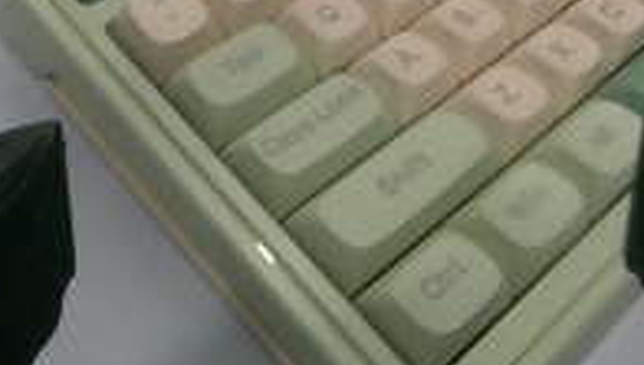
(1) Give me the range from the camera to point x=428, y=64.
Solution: Approximately 14.6 cm
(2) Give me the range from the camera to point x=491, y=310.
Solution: Approximately 12.3 cm
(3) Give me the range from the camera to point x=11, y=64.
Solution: Approximately 17.5 cm
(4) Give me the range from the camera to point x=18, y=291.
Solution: Approximately 8.0 cm
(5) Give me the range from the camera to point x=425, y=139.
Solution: Approximately 13.7 cm
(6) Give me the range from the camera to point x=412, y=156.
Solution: Approximately 13.5 cm
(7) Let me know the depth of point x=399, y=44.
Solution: Approximately 14.9 cm
